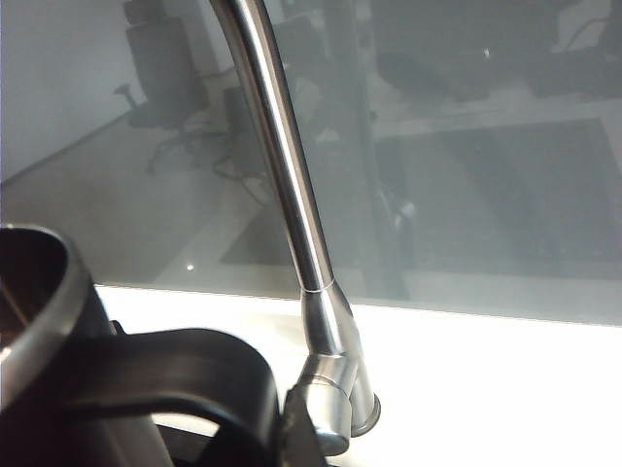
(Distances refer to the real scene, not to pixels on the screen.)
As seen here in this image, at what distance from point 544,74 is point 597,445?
258mm

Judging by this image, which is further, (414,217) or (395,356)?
(395,356)

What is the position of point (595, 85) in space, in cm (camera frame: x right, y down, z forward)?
(16.1, -8.5, 25.7)

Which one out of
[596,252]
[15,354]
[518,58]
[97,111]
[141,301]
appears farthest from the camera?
[141,301]

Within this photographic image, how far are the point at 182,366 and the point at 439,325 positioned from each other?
35.9 cm

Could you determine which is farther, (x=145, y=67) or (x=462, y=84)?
(x=145, y=67)

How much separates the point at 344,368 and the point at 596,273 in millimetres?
195

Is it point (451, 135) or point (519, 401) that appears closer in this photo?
point (451, 135)

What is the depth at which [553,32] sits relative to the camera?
0.25 m

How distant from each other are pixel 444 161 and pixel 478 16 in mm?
91

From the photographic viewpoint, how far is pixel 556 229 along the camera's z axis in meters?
0.31

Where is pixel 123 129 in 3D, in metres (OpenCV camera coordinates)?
(-0.163, -0.086, 0.375)

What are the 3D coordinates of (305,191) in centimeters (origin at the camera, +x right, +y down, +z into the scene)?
(-0.7, -2.6, 27.5)

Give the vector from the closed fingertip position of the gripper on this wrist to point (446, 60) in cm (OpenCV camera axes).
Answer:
(8.9, -14.3, 17.8)

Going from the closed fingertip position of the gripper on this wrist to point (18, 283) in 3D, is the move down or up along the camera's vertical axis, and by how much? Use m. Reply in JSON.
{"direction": "up", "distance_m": 0.024}

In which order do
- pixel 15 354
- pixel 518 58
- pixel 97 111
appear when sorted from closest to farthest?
pixel 15 354
pixel 518 58
pixel 97 111

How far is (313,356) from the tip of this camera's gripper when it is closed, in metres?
0.24

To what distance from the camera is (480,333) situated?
39.6 centimetres

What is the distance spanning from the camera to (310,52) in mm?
294

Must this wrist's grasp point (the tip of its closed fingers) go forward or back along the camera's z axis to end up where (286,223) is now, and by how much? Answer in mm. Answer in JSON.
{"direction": "forward", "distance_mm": 191}

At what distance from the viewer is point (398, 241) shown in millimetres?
361

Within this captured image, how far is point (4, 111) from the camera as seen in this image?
40.7 cm

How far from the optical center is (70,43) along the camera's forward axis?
1.140 ft

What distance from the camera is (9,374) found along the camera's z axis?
6.9 cm

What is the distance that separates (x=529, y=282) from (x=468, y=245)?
0.06 m

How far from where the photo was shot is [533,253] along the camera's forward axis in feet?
1.08

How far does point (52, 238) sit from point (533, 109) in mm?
269
